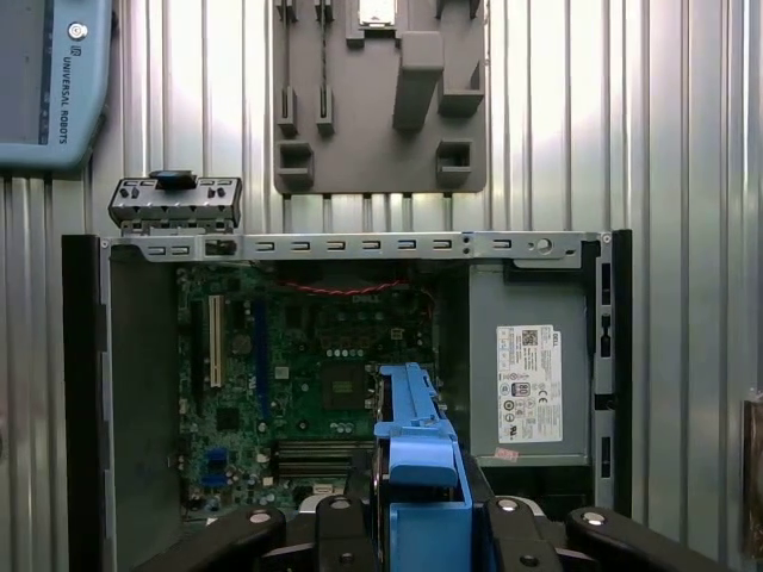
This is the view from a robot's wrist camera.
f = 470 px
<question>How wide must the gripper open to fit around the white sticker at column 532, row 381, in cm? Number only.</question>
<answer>4.2</answer>
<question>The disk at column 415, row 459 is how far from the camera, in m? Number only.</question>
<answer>0.120</answer>
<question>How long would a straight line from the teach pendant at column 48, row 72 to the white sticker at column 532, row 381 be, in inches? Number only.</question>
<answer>19.6</answer>
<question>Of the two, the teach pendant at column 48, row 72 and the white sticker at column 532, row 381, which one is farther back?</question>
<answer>teach pendant</answer>
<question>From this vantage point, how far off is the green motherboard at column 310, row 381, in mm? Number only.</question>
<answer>449</answer>
